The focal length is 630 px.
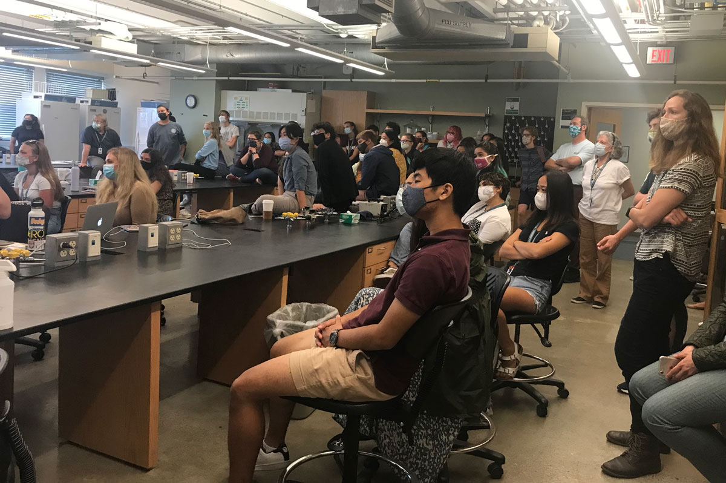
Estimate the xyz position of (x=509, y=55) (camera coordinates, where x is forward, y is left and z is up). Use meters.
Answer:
(5.89, -1.36, 1.74)

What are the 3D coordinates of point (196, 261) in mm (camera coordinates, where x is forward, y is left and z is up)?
(3023, 798, -94)

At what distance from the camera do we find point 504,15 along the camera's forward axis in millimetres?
7168

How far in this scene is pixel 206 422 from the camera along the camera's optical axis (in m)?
2.97

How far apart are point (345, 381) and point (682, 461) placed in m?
1.80

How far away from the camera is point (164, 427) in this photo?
2893mm

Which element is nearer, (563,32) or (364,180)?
(364,180)

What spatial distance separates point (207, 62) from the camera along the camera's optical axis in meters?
10.8

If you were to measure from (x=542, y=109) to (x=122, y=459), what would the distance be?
8.75m

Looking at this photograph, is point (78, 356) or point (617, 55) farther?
point (617, 55)

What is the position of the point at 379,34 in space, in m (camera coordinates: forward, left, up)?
(5.99, -0.15, 1.97)

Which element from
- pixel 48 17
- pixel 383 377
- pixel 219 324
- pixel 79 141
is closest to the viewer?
pixel 383 377

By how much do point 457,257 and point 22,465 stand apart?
138 cm

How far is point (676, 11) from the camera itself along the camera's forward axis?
6.57 meters

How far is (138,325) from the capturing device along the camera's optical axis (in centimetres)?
243

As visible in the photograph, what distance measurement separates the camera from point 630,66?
725 centimetres

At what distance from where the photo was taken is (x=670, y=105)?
2.62m

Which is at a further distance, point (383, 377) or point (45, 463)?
point (45, 463)

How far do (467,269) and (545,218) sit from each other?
1661 millimetres

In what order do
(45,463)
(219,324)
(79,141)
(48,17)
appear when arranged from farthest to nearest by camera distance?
(79,141) > (48,17) > (219,324) > (45,463)

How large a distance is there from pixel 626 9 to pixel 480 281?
19.0 ft

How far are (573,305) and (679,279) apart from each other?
132 inches

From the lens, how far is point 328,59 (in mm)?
8406
